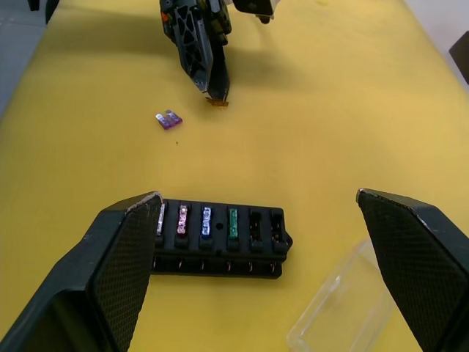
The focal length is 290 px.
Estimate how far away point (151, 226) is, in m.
0.09
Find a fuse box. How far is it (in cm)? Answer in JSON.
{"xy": [215, 242], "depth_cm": 17.7}
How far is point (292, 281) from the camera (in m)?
0.20
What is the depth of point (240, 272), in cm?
18.8
